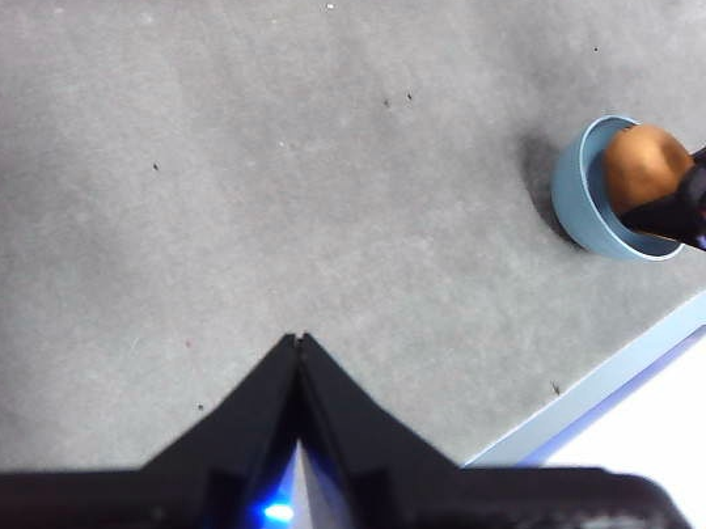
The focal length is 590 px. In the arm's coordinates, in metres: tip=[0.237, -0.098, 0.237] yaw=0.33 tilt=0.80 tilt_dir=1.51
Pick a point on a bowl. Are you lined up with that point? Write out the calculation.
Bowl: at (588, 219)
Going straight down, the gripper lands at: (144, 432)
Offset right in the picture: about 0.307 m
Offset up in the picture: about 0.154 m
Picture right, in the arm's axes = (cos(yaw), sin(yaw)) = (cos(0.33), sin(0.33)) = (0.946, 0.324)
Picture up, in the arm's axes = (-sin(yaw), cos(yaw)) = (-0.324, 0.946)
Move = offset right * picture right + offset up * picture up = 0.307 * (0.946, 0.324) + 0.154 * (-0.324, 0.946) = (0.241, 0.245) m
Goal = tip + move = (0.237, -0.098) + (0.241, 0.245) = (0.478, 0.147) m
Length of the move = sqrt(0.241^2 + 0.245^2) = 0.344 m
Lined up (within 0.02 m)? 0.344 >= 0.02, so no
